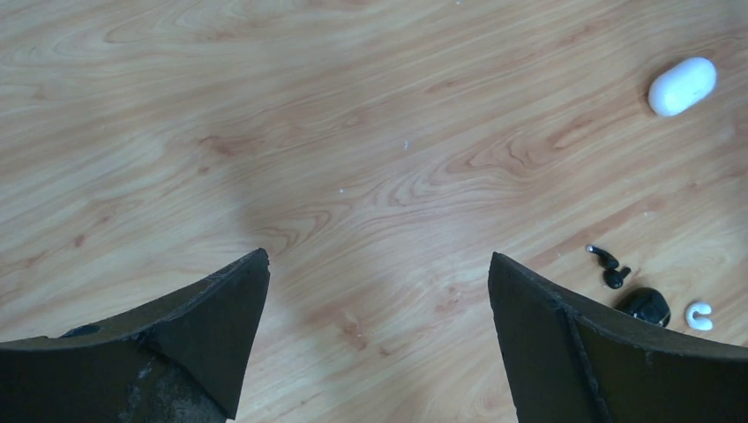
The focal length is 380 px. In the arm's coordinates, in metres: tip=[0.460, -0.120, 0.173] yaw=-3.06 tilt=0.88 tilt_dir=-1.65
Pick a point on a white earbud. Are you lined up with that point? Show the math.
White earbud: at (699, 323)
Spot straight below the gripper: (338, 231)
Gap right in the picture ≈ 0.370 m
Gap up in the picture ≈ -0.094 m
Picture right, in the arm's axes = (cos(yaw), sin(yaw)) = (cos(-3.06), sin(-3.06)) = (-0.997, -0.082)
Picture up, in the arm's axes = (-sin(yaw), cos(yaw)) = (0.082, -0.997)
Move = gap right · picture right + gap up · picture up = 0.370 · (-0.997, -0.082) + (-0.094) · (0.082, -0.997) = (-0.377, 0.063) m
Goal = tip + move = (0.460, -0.120) + (-0.377, 0.063) = (0.083, -0.057) m
Length of the move = √((-0.377)² + 0.063²) = 0.382 m
Lined up (within 0.02 m)? 0.382 ≥ 0.02, so no
